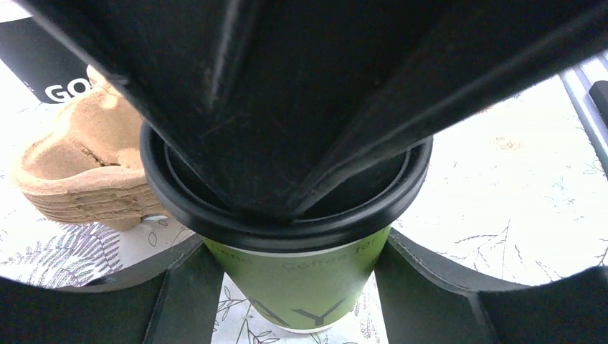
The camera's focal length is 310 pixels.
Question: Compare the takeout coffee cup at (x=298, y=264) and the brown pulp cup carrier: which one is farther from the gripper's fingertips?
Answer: the brown pulp cup carrier

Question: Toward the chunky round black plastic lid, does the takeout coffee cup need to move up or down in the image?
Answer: up

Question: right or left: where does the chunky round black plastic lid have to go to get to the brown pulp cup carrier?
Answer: left

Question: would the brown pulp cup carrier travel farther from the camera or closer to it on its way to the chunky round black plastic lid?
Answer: closer

